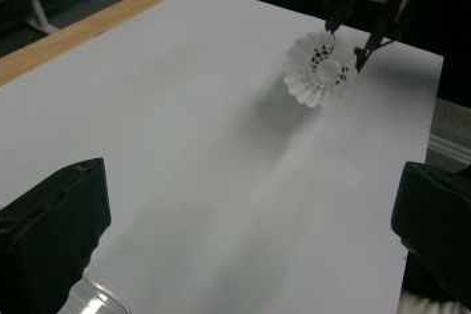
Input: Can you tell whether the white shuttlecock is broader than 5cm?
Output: Yes
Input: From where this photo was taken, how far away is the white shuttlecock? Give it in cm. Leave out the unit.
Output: 30.1
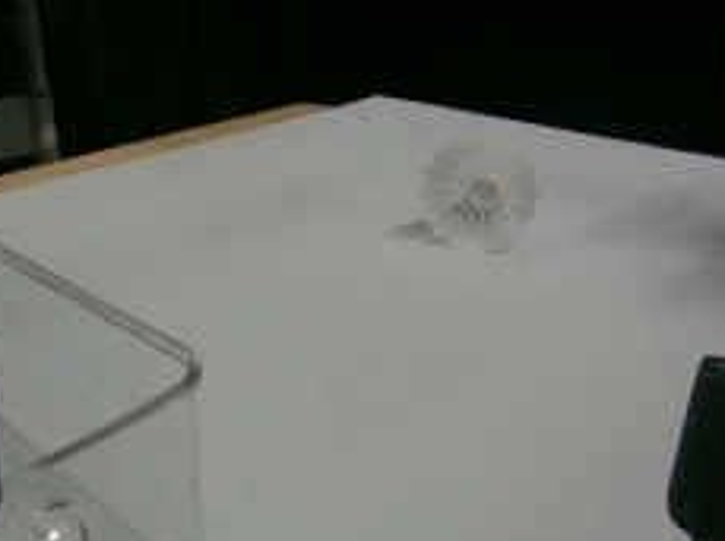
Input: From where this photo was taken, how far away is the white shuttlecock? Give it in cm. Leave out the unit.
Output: 39.2
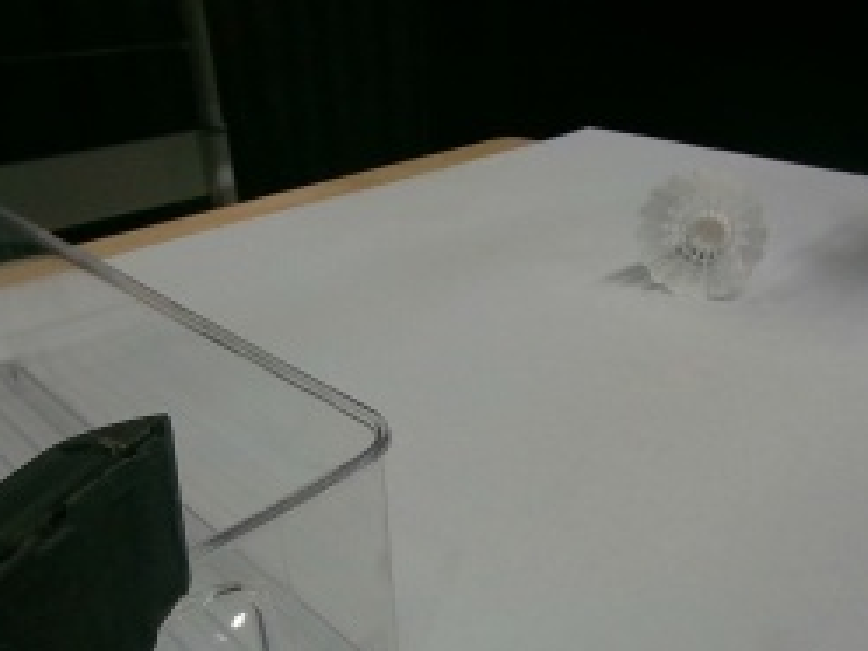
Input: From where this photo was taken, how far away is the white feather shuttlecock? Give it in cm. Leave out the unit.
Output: 39.2
